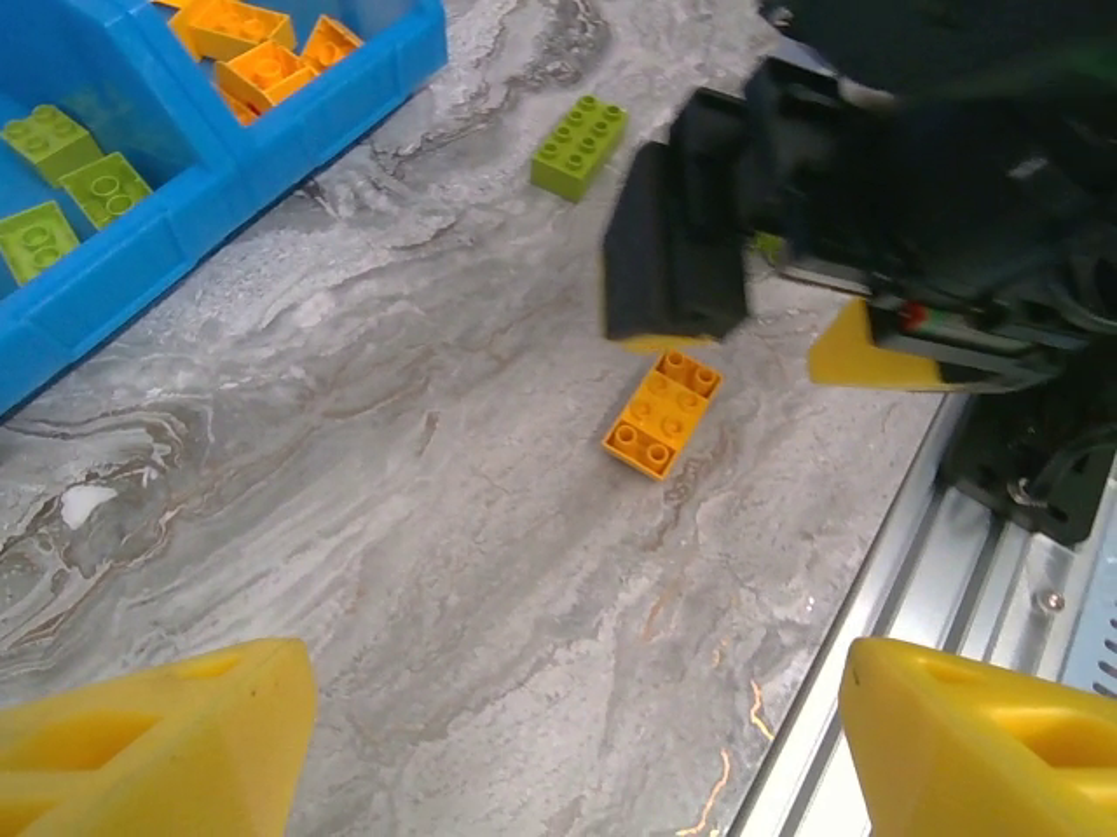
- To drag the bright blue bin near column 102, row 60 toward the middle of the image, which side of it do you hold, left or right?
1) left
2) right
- 2
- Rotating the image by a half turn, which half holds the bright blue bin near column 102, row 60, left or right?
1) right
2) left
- 1
